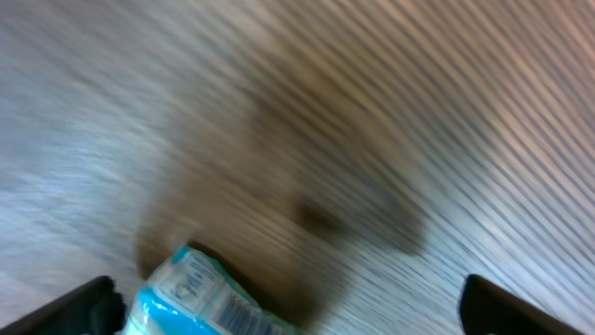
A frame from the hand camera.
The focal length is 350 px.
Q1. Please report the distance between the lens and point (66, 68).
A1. Depth: 8.6 centimeters.

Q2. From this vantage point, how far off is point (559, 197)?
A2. It's about 10.9 centimeters away.

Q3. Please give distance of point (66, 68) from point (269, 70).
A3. It comes to 5.2 centimeters.

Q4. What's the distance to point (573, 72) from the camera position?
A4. Maybe 9.6 centimeters.

